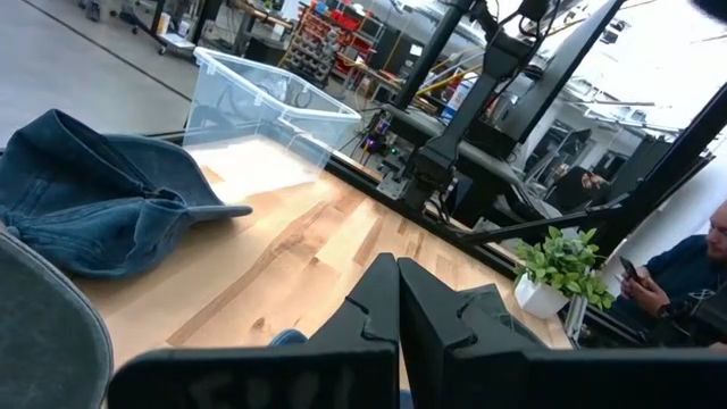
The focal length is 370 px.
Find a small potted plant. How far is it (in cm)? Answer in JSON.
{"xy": [557, 278], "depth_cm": 57.1}
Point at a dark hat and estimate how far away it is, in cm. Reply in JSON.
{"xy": [105, 194], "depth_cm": 37.3}
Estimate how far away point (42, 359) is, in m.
0.20
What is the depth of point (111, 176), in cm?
36.8
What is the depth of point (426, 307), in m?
0.07
